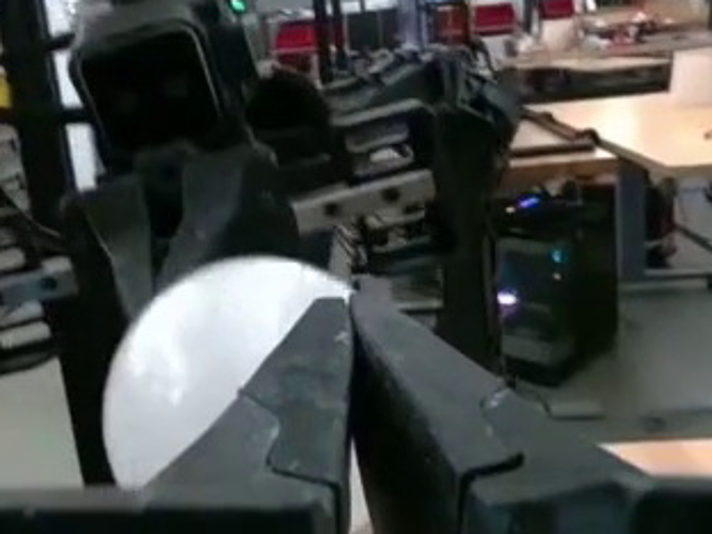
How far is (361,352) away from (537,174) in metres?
2.05

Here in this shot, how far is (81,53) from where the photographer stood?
227mm

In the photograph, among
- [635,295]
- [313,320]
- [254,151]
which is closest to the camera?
[313,320]

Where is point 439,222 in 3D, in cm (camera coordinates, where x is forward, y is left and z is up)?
(25.7, -2.8, 1.6)

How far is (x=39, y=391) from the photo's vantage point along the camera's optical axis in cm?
259.2

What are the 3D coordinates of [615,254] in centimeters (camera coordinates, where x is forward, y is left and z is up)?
(260.2, -86.4, 4.9)

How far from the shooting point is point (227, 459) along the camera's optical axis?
0.06m

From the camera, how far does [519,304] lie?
99.98 inches

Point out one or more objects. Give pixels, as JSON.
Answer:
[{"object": "bulb", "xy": [192, 354]}]

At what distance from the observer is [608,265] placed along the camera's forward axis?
2.57 metres

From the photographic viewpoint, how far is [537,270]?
96.26 inches

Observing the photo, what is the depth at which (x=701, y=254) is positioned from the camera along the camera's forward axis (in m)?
3.30

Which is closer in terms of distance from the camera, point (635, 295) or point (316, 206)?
point (316, 206)

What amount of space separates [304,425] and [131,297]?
0.510 feet

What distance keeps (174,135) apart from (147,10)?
4.3 centimetres

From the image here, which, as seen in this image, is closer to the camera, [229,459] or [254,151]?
[229,459]

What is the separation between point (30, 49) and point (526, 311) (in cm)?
215.2

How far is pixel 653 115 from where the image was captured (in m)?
2.48
